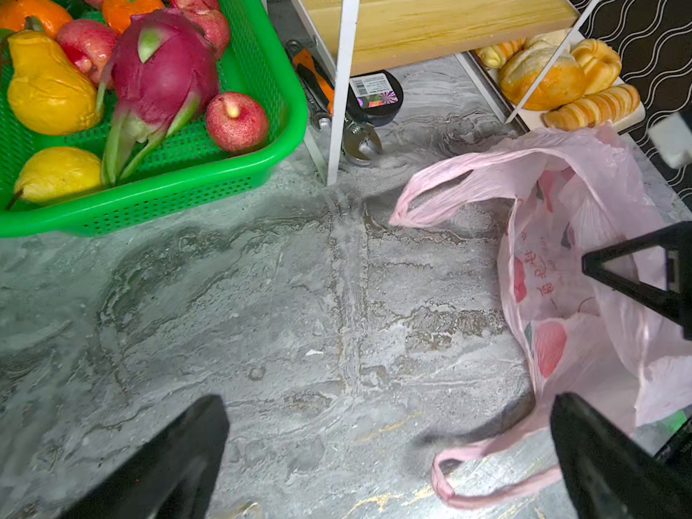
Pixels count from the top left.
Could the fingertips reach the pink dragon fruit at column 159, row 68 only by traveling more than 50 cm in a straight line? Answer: No
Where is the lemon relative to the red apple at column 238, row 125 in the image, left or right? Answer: Left
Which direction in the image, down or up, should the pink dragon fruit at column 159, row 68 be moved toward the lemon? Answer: Down
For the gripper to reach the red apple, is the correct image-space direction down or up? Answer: Up
